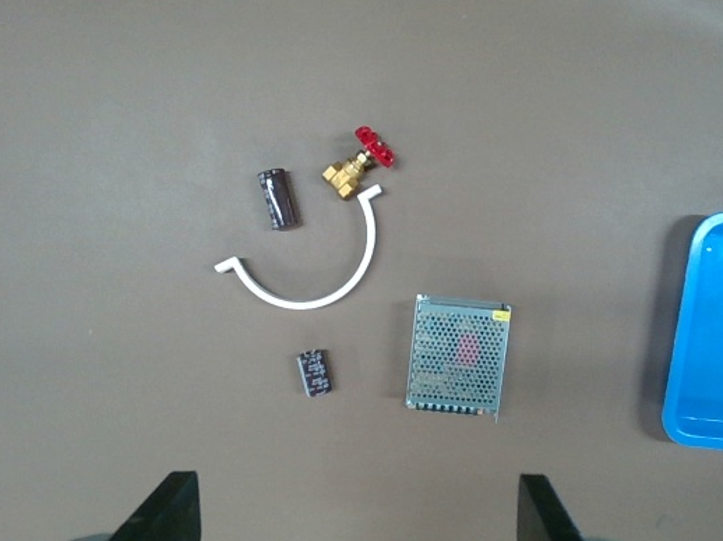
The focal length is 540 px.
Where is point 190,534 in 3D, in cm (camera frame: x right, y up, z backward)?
(-4.7, -7.2, -14.6)

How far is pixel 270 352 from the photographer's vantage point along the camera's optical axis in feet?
2.034

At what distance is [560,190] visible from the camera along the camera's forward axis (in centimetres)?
59.5

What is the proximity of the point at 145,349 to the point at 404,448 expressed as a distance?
0.318 m

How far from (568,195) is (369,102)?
9.58 inches

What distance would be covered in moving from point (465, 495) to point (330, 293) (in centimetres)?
28.8

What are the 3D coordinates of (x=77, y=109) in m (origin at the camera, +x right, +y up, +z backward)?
(-0.308, 0.175, -0.613)

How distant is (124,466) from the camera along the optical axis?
25.01 inches

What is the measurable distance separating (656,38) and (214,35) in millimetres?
480

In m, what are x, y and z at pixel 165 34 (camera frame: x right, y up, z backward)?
(-0.210, 0.254, -0.604)

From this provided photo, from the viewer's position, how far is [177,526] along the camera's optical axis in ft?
0.446

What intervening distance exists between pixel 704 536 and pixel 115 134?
0.829 m

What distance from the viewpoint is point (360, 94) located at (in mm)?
599

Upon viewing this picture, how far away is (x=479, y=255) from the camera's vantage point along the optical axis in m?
0.603

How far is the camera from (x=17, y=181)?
24.41 inches

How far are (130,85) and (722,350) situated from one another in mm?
729

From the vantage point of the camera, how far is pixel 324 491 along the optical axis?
2.058 feet

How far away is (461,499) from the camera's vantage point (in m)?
0.621
